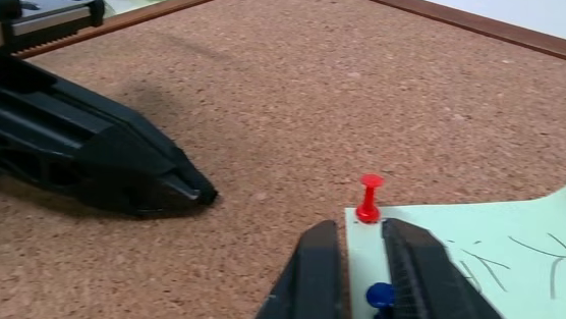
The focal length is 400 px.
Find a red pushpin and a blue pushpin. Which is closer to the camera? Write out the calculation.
Red pushpin: at (368, 197), depth ≈ 11.6 cm
Blue pushpin: at (381, 298), depth ≈ 9.5 cm
Comparison: 9.5 < 11.6
Answer: blue pushpin
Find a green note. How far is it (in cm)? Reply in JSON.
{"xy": [518, 279], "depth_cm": 10.3}
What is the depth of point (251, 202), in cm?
12.7
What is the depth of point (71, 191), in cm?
11.4
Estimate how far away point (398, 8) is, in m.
0.246
